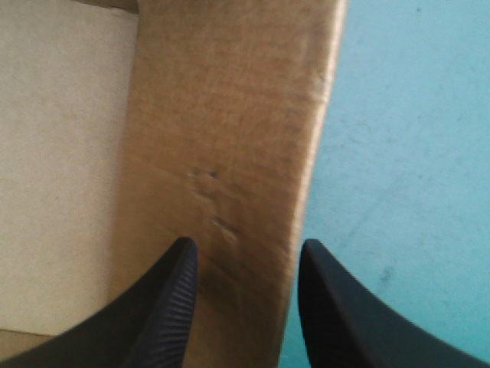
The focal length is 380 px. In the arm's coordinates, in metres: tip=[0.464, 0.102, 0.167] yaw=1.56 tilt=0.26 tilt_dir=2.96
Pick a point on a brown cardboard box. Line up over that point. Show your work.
Brown cardboard box: pixel (184, 176)
Where the gripper would land: (248, 265)
Error right in the image ~ -0.023 m
Error up in the image ~ 0.025 m
Image right, in the arm's axes = (cos(yaw), sin(yaw)) = (cos(1.56), sin(1.56)) = (0.011, 1.000)
Image up, in the arm's axes = (-sin(yaw), cos(yaw)) = (-1.000, 0.011)
Move = error right * image right + error up * image up = -0.023 * (0.011, 1.000) + 0.025 * (-1.000, 0.011) = (-0.025, -0.023) m
Goal = tip + move = (0.464, 0.102) + (-0.025, -0.023) = (0.439, 0.079) m
Distance to move = sqrt((-0.025)**2 + (-0.023)**2) = 0.034 m
Lined up before the move (within 0.02 m)? 0.034 >= 0.02, so no
